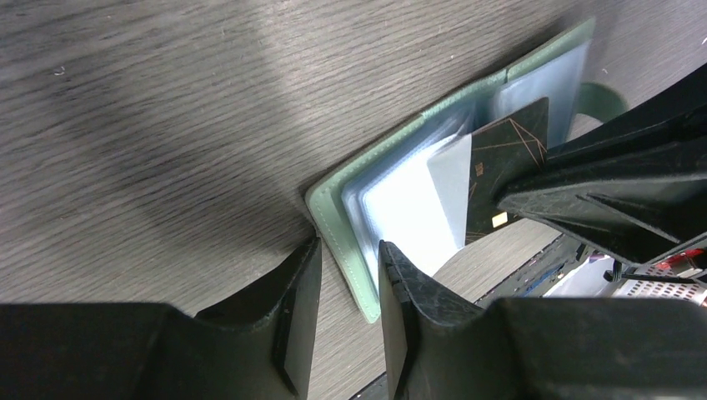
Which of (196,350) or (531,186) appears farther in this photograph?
(531,186)

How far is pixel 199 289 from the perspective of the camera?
128 millimetres

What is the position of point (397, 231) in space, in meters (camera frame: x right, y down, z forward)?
(0.019, 0.013, 0.155)

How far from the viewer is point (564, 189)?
162 mm

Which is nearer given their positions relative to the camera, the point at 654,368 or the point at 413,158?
the point at 654,368

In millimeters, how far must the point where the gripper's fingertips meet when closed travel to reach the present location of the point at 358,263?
17

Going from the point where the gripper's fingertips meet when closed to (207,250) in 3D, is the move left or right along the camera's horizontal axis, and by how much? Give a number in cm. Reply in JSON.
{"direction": "left", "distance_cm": 4.6}

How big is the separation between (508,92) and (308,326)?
0.421ft

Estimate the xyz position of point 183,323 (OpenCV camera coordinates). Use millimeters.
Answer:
(-18, 13, 38)

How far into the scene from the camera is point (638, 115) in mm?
162

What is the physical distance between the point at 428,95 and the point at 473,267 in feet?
0.540

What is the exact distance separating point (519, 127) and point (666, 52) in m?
0.210

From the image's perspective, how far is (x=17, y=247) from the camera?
0.290ft

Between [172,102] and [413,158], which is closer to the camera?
[172,102]

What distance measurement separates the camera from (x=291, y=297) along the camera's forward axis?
0.086 meters

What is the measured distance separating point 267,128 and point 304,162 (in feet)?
0.065

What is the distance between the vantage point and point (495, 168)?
163 millimetres

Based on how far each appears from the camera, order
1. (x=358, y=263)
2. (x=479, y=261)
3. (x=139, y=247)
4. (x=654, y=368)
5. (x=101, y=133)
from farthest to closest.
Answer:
1. (x=479, y=261)
2. (x=358, y=263)
3. (x=139, y=247)
4. (x=101, y=133)
5. (x=654, y=368)

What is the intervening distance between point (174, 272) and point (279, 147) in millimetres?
54

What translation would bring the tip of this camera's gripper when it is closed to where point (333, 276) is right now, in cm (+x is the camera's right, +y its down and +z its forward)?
(-0.7, 1.7, 2.1)

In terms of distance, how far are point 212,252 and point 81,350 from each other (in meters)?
0.095

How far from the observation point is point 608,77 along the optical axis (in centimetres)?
22.8

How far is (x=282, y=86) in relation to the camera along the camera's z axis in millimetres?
106

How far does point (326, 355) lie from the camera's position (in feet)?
0.683

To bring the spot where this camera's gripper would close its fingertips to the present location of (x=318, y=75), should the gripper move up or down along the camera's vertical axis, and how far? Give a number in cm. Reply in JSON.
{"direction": "up", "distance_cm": 5.7}

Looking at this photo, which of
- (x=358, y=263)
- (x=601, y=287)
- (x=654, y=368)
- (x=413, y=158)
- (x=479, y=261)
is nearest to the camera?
(x=654, y=368)

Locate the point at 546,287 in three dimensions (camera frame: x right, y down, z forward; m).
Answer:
(0.224, 0.100, 0.414)
